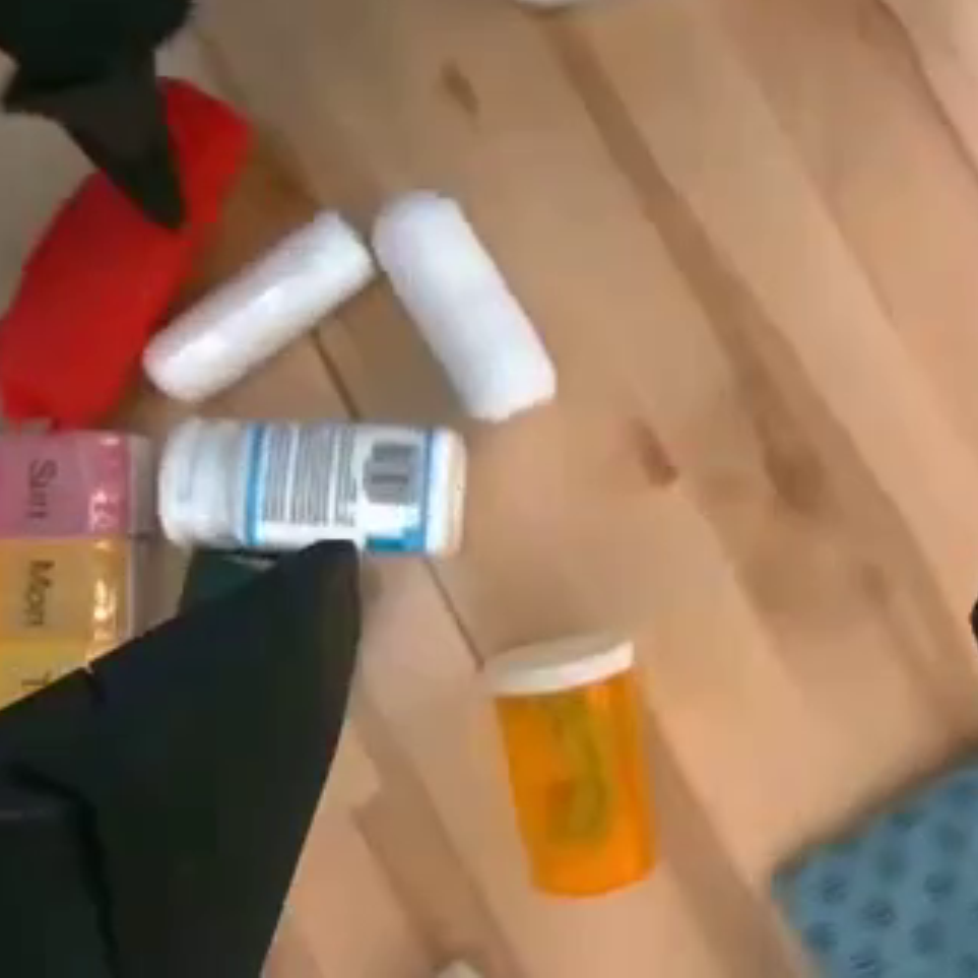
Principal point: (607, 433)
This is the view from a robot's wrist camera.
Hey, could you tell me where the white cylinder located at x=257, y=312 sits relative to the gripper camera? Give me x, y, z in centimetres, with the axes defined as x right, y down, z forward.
(-11.1, -3.8, 31.8)
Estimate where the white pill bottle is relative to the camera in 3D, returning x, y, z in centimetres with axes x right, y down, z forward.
(-9.5, 1.6, 28.5)
